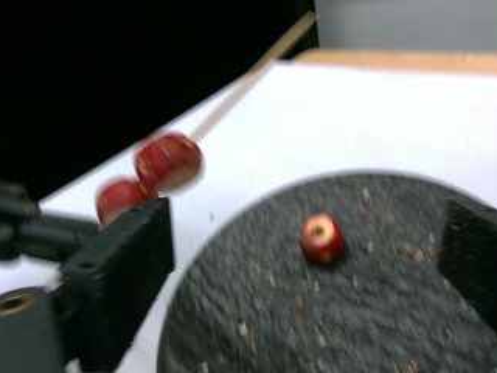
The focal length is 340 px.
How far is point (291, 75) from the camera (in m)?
0.532
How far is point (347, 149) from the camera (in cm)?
32.5
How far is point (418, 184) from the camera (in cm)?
23.0
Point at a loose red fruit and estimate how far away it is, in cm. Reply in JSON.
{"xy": [322, 238], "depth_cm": 21.3}
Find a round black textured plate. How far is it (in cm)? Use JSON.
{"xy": [381, 310], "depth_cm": 18.4}
